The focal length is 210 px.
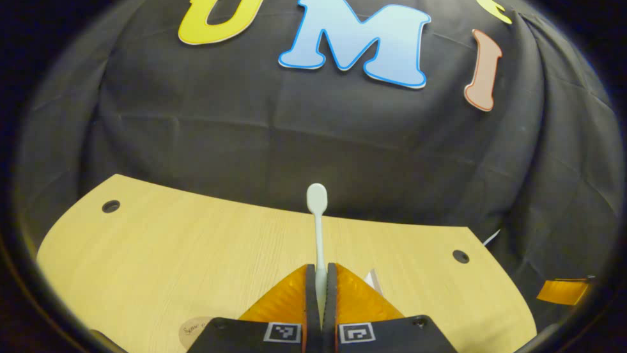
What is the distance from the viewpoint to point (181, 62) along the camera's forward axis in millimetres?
439

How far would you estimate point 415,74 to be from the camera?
0.473m

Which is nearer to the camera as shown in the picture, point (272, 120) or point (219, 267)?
point (219, 267)

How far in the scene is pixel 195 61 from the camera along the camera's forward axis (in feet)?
1.464

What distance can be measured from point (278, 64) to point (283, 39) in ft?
0.302

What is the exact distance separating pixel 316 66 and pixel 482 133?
604 mm

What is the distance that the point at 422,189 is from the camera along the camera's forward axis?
0.620 meters

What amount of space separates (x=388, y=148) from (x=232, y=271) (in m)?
0.545

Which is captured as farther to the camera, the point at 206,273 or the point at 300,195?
the point at 300,195

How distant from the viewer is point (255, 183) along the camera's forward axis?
1.984 ft

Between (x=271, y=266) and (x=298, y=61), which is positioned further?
(x=298, y=61)

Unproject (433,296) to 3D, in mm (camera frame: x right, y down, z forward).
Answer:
(247, 283, 302)

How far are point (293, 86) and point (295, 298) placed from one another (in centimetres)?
54.2

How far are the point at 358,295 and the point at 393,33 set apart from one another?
66.7 cm

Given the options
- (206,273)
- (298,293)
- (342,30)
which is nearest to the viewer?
(298,293)

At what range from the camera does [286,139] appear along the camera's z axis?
1.827ft

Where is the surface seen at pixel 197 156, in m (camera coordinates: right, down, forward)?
(-0.360, -0.073, 0.562)

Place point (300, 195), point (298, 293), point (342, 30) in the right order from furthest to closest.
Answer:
1. point (300, 195)
2. point (342, 30)
3. point (298, 293)

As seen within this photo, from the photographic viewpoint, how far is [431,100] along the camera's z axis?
1.653 ft

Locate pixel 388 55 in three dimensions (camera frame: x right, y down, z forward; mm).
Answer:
(206, -387, 453)

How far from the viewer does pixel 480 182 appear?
0.589m

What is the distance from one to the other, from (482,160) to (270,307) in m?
0.806

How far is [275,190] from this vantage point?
617 millimetres
